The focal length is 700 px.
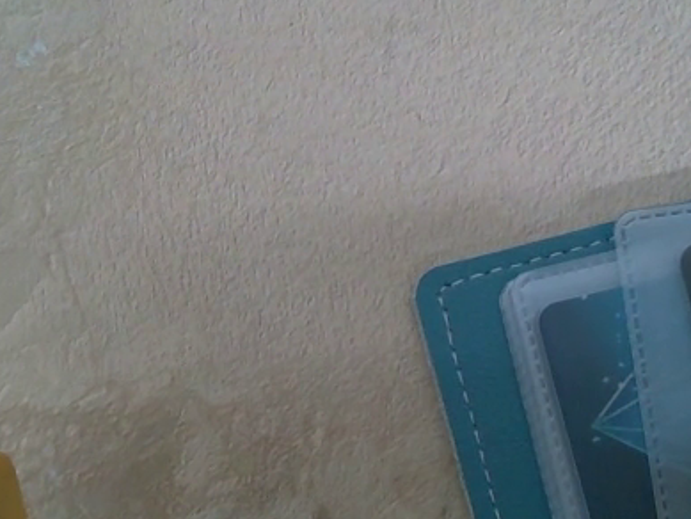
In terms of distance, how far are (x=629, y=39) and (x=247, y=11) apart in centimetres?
6.0

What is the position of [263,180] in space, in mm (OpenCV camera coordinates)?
(-13, -13, 109)

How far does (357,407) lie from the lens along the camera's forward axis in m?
0.109

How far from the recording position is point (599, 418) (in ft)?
0.317

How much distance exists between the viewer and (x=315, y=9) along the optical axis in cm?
10.8

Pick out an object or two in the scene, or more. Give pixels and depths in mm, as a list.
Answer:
- beige mottled tabletop (233, 64): 109 mm

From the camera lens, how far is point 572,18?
0.343ft

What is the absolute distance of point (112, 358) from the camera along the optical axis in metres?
0.112

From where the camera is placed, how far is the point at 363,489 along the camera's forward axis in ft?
0.357

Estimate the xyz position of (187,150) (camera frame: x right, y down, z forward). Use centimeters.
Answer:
(-2.5, -1.7, 11.0)

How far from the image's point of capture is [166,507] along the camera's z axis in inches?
4.38

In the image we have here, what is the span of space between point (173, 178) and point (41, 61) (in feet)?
0.097

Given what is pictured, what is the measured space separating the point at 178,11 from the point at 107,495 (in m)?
0.078

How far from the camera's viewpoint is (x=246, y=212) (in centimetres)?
10.9
